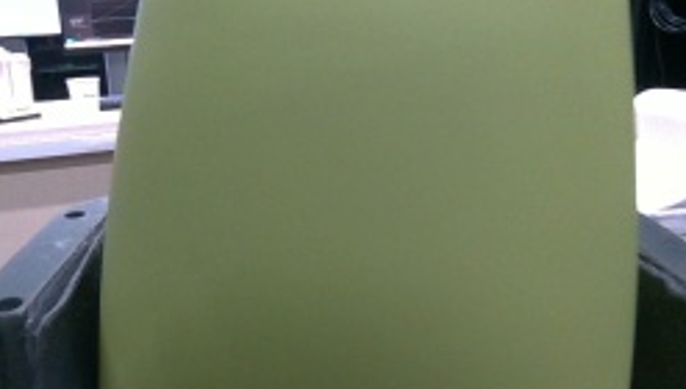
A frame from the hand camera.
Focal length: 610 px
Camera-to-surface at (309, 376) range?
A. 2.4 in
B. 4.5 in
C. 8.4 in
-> A
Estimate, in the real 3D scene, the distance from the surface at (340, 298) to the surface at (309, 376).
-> 0.3 in
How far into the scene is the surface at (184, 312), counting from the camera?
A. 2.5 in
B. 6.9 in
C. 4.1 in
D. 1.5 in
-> A
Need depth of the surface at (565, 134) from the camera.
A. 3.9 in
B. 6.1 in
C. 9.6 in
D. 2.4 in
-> D
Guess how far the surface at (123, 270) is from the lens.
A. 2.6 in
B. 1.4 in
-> A
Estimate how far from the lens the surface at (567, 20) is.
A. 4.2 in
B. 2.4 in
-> B
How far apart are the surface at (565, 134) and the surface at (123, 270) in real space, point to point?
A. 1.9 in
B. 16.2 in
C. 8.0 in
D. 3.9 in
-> A
